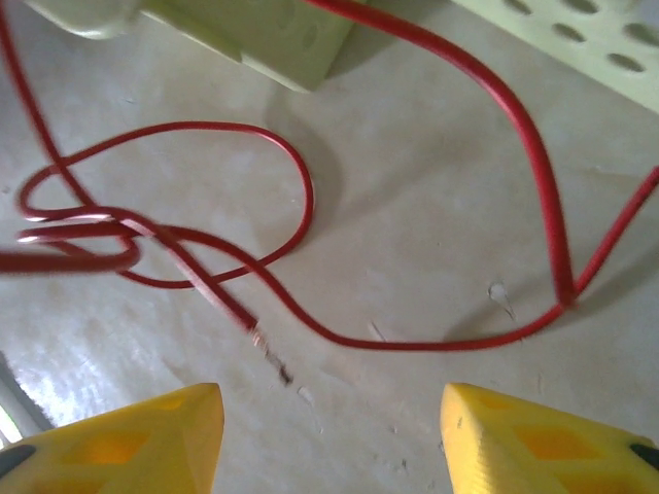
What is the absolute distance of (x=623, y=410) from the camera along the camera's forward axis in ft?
0.377

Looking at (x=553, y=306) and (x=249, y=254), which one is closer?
(x=553, y=306)

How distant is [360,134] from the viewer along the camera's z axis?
14.2cm

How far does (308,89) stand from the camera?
14.1 cm

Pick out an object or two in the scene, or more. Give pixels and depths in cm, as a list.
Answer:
- worktop [432,185]: 13.4 cm

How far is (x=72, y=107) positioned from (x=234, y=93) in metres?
0.099

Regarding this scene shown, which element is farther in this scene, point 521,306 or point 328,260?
point 328,260

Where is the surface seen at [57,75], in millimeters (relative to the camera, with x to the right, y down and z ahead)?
(-139, -90, 205)

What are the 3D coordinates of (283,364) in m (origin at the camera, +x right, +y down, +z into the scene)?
(-0.018, 0.045, 0.159)

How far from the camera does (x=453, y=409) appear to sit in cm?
8.6

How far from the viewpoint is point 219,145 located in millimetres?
167

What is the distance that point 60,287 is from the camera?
0.211 metres

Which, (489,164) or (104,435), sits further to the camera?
(489,164)

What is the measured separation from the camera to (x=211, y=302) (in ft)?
0.564

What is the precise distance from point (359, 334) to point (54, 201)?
0.581ft

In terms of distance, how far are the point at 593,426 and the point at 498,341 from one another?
0.192ft

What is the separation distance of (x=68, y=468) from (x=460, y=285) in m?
0.111

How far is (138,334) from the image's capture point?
0.190 m
